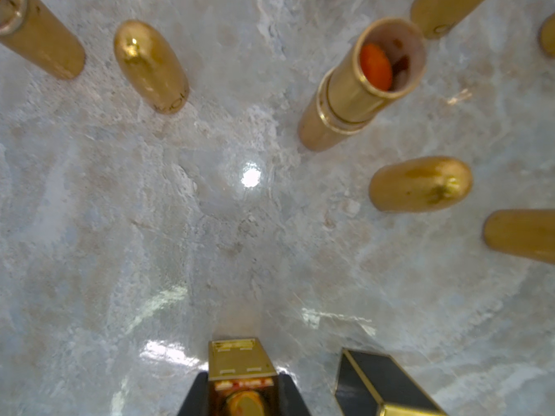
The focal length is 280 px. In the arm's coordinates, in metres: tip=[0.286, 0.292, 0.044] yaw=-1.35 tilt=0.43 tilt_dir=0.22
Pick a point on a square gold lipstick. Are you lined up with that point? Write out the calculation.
Square gold lipstick: pixel (241, 410)
Spot straight below the gripper: (249, 387)
Gap right in the picture ≈ -0.002 m
Gap up in the picture ≈ 0.009 m (measured in the arm's xy plane; from this camera angle, the point appears below the landing spot)
Picture right, in the arm's axes = (cos(yaw), sin(yaw)) = (cos(-1.35), sin(-1.35)) = (0.219, -0.976)
Picture up, in the arm's axes = (-sin(yaw), cos(yaw)) = (0.976, 0.219)
Move = gap right · picture right + gap up · picture up = -0.002 · (0.219, -0.976) + 0.009 · (0.976, 0.219) = (0.008, 0.004) m
Target = tip + move = (0.286, 0.292) + (0.008, 0.004) = (0.294, 0.296) m
Length of the move = √(0.008² + 0.004²) = 0.009 m
Lined up (within 0.02 m)? 0.009 < 0.02, so yes
